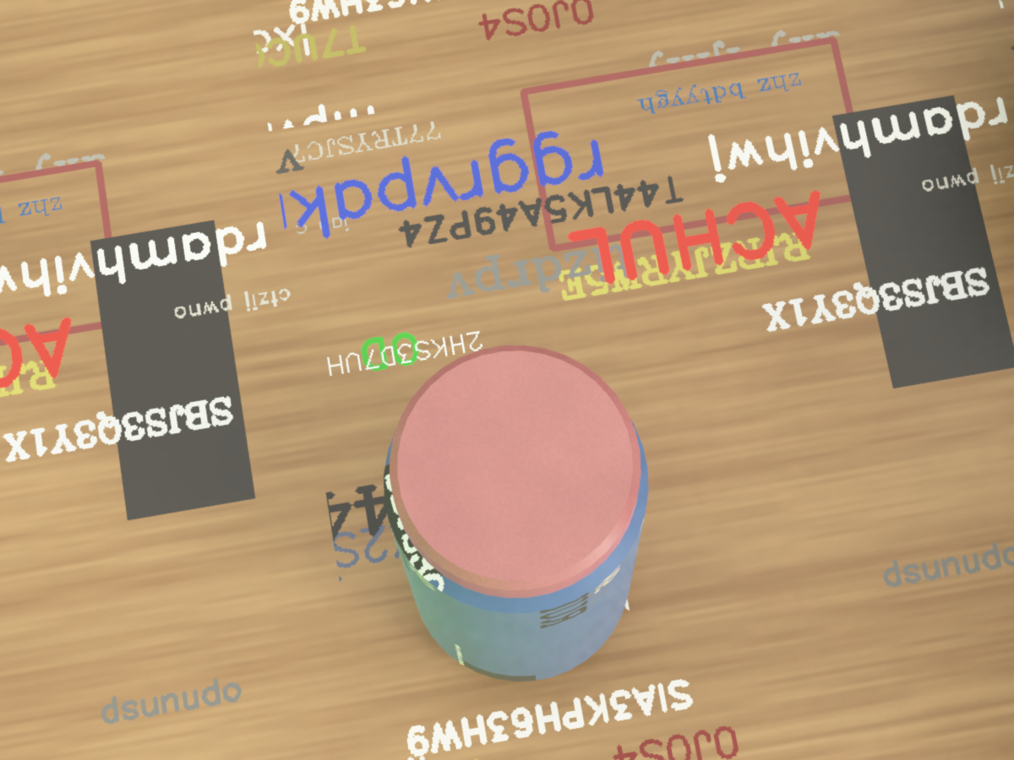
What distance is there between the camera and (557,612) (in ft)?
1.878

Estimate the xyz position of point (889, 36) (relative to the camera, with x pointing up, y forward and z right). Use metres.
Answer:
(0.110, 0.743, 0.122)

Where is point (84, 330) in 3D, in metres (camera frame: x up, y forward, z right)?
(0.015, 0.722, -0.131)

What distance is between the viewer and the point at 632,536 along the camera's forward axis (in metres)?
0.567

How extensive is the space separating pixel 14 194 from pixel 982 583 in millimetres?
323

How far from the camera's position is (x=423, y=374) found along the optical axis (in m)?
0.716

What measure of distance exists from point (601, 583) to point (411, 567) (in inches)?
1.85

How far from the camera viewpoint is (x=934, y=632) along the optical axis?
0.693 m

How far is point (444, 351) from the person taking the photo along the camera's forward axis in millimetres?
718

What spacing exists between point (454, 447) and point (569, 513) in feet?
0.105

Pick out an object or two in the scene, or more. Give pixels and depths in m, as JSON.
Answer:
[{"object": "jar", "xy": [517, 509], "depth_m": 0.550}]

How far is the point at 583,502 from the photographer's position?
55.0cm

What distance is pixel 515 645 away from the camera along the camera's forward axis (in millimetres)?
616

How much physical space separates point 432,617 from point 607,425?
4.22 inches

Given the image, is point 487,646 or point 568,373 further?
point 487,646

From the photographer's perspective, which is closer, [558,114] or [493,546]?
[493,546]

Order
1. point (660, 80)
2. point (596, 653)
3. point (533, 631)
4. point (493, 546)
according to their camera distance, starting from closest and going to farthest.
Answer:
point (493, 546), point (533, 631), point (596, 653), point (660, 80)

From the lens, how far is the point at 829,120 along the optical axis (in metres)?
0.736
